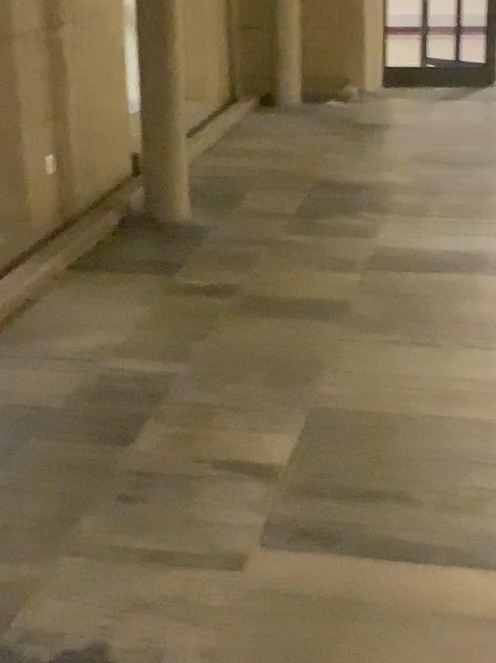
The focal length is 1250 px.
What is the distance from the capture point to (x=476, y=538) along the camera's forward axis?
305cm

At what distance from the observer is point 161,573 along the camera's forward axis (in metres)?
2.92

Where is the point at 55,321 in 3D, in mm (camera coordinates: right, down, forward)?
(-698, -36, 4536)

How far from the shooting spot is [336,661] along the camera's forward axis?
2.59 metres

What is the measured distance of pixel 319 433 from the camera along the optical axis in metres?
3.62

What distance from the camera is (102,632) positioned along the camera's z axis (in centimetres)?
269

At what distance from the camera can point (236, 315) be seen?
4.56 meters

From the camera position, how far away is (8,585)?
9.43ft

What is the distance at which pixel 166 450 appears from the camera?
3526 millimetres

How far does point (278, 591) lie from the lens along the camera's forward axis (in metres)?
2.84
